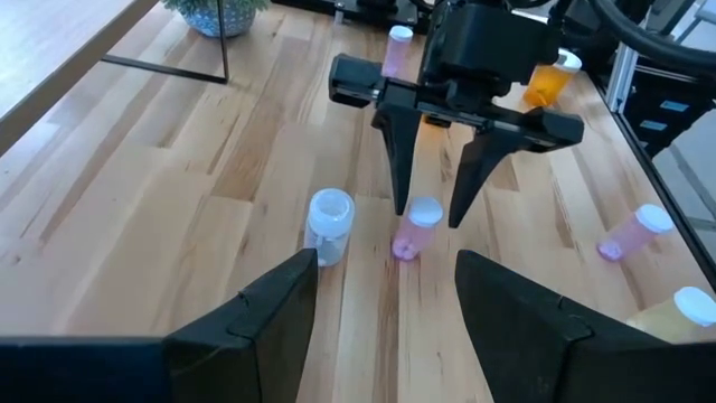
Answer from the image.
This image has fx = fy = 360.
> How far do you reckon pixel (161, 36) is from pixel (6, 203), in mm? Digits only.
273
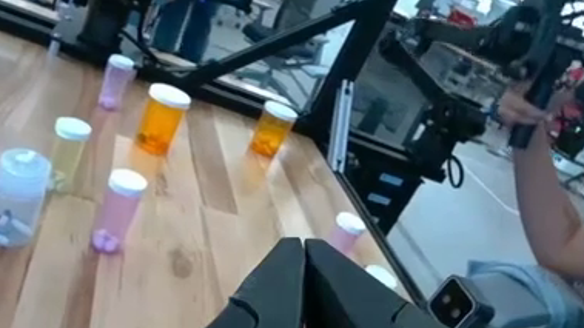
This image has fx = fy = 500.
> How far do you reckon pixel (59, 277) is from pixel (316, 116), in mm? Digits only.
564
